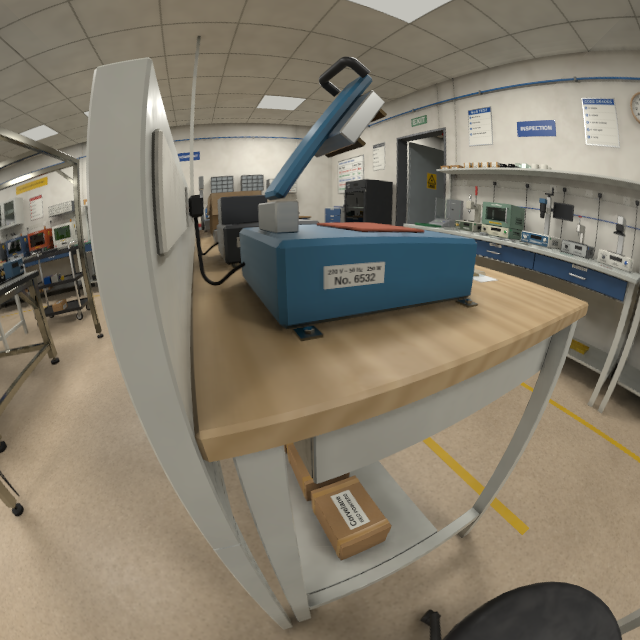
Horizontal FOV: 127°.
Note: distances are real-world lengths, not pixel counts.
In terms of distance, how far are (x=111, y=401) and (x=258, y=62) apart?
11.116ft

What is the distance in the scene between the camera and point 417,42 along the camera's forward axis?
5.428 feet

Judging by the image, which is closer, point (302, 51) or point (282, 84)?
point (302, 51)

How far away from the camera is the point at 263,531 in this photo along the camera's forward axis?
0.23 m

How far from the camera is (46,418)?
1.13m

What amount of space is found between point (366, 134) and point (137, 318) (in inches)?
197.46

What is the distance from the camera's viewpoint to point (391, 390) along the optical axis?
8.28 inches

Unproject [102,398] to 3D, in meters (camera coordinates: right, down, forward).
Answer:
(-1.371, 0.495, 1.409)

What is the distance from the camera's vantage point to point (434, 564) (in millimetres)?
648

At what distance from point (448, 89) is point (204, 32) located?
265.9 cm

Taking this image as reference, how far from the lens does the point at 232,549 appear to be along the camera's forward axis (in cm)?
21.4

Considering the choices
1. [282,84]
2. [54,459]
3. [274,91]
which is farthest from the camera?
[274,91]

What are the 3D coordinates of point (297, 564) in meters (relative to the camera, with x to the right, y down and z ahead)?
(-0.031, 0.337, 0.296)

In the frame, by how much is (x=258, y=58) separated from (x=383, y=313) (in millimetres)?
3277

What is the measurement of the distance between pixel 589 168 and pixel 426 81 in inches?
86.14

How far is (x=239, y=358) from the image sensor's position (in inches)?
9.73

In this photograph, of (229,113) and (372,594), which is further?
(229,113)

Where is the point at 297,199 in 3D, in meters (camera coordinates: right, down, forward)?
(-0.437, -2.339, 5.253)

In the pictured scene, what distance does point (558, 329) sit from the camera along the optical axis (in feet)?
1.14

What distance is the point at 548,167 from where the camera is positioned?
162.0 centimetres

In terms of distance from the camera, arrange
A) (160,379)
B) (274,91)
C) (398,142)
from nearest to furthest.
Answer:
(160,379) < (274,91) < (398,142)

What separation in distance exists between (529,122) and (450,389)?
2.90 m

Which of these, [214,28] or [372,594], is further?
[214,28]
